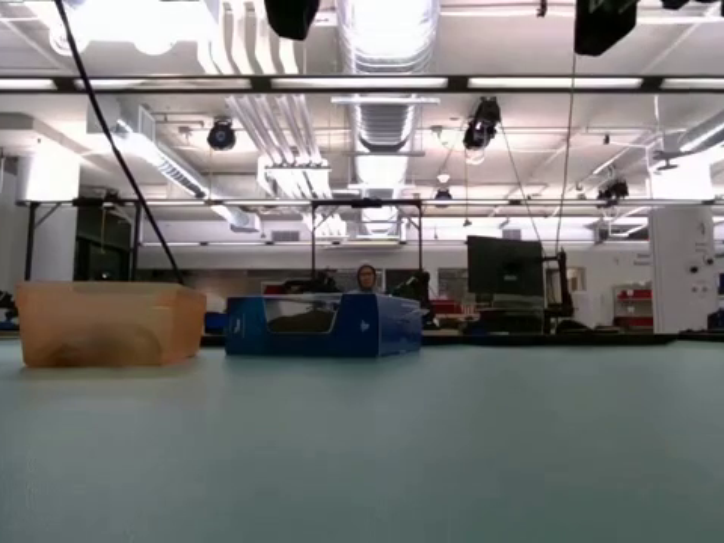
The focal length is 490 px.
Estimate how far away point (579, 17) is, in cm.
36.7
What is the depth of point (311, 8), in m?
0.31
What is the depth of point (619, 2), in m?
0.35
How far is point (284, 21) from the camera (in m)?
0.32
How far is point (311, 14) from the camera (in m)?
0.31
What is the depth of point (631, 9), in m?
0.34
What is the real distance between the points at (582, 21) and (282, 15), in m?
0.22
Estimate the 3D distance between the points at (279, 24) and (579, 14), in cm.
22.2
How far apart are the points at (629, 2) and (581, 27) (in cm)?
3.4
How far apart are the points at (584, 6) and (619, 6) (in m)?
0.03
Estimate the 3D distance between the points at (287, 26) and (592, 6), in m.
0.23
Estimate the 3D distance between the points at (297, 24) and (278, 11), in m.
0.01
